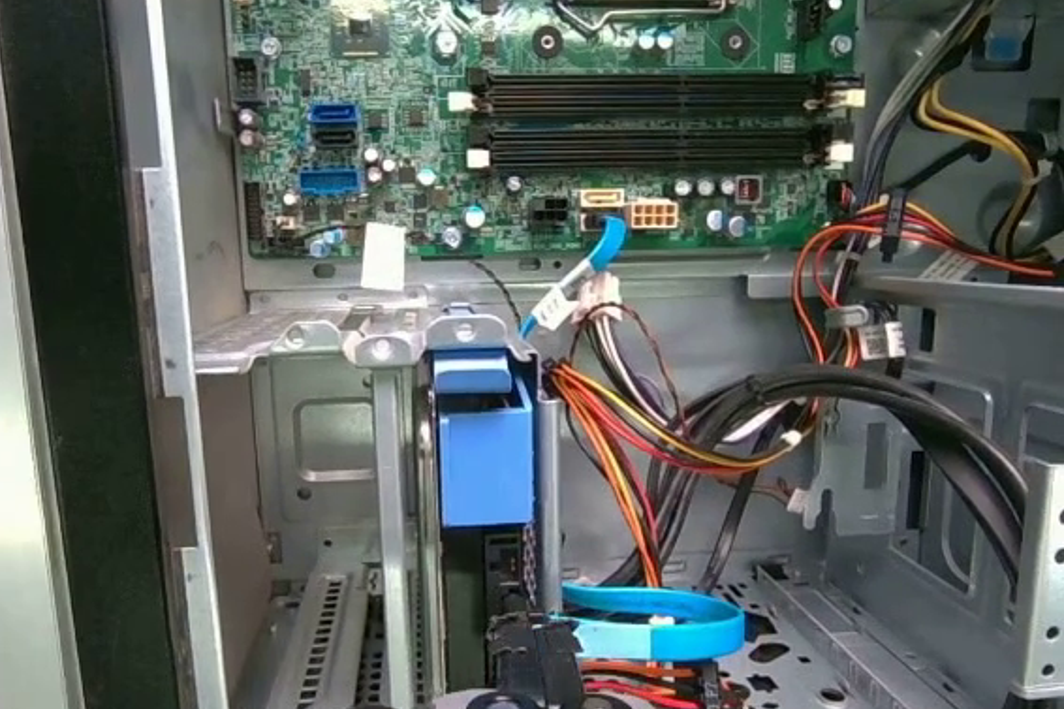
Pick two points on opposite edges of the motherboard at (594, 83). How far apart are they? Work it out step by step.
Actual span ≈ 24.3 cm
Edges: (230, 83), (860, 83)
Apparent span = 860 − 230 = 630 px
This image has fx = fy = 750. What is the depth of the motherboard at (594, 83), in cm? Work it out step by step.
Distance from the camera = focal length × actual span ÷ apparent span = 750 × 24.3 ÷ 630 = 28.9 cm
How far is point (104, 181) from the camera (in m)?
0.137
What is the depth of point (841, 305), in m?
0.294
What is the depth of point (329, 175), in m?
0.290
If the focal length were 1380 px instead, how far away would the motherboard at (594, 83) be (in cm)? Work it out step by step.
Distance from the camera = focal length × actual span ÷ apparent span = 1380 × 24.3 ÷ 630 = 53.2 cm
